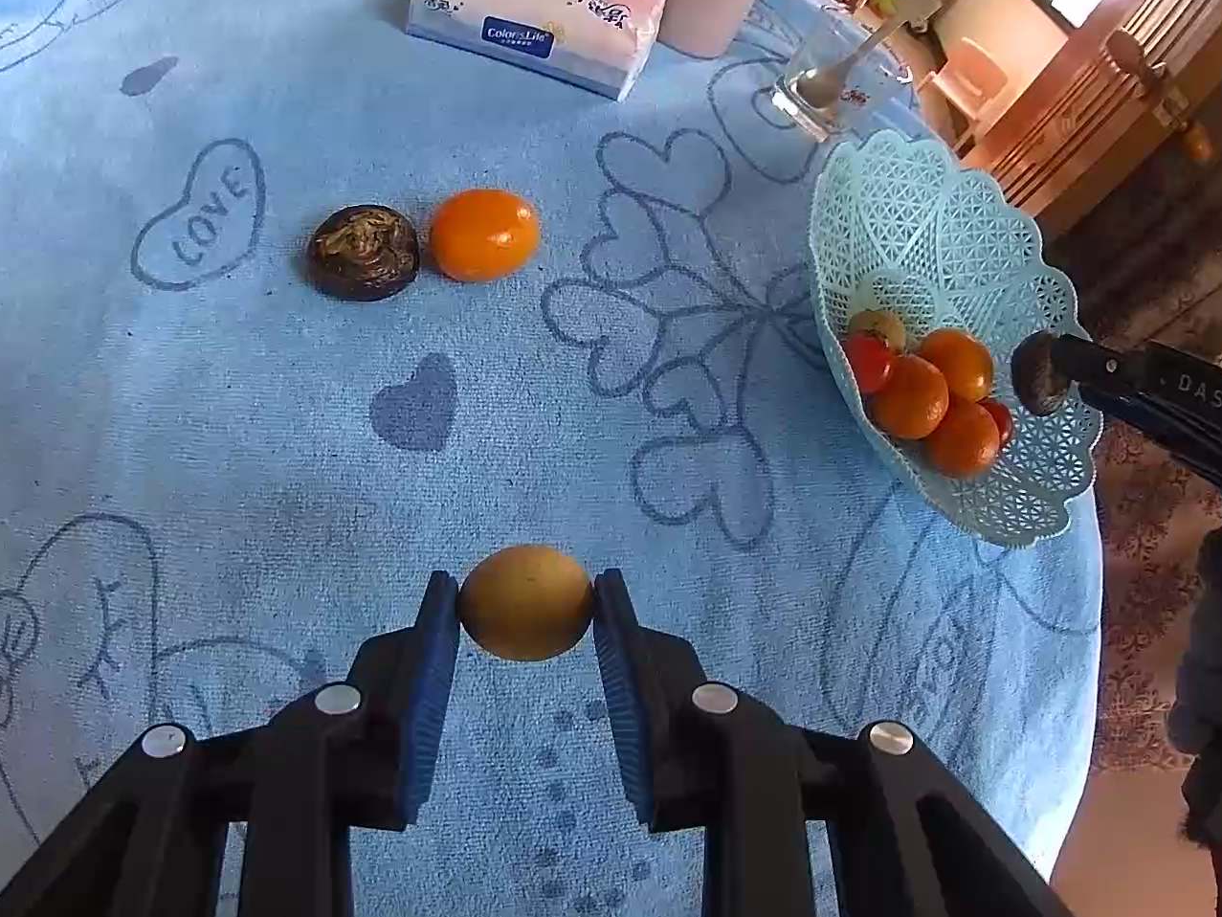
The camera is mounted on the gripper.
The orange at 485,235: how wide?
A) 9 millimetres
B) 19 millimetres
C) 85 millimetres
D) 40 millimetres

D)

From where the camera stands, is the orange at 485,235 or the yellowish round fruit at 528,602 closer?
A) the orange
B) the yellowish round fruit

B)

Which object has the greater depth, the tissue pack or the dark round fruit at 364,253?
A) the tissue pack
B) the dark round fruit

A)

